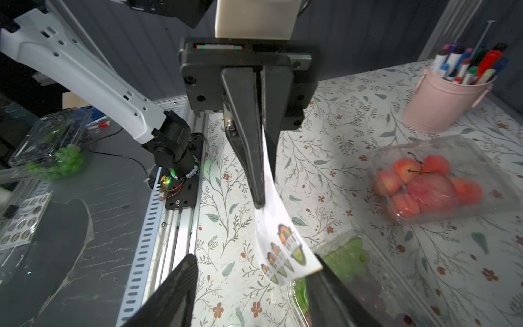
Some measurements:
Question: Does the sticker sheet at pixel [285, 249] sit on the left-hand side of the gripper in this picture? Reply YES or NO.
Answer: NO

